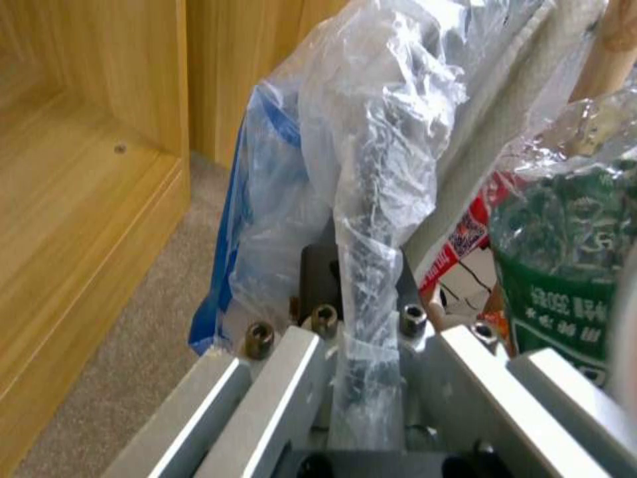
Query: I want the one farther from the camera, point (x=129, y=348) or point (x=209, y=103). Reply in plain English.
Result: Point (x=209, y=103) is farther.
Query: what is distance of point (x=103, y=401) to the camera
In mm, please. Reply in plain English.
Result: Around 373 millimetres.
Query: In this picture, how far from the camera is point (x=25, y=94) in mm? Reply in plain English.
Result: It's roughly 430 millimetres from the lens.
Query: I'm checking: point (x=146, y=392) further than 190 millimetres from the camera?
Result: Yep.
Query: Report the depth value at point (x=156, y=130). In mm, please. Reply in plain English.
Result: The camera is 445 millimetres from point (x=156, y=130).
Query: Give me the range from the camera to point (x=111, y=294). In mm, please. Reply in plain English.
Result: That's 389 millimetres.
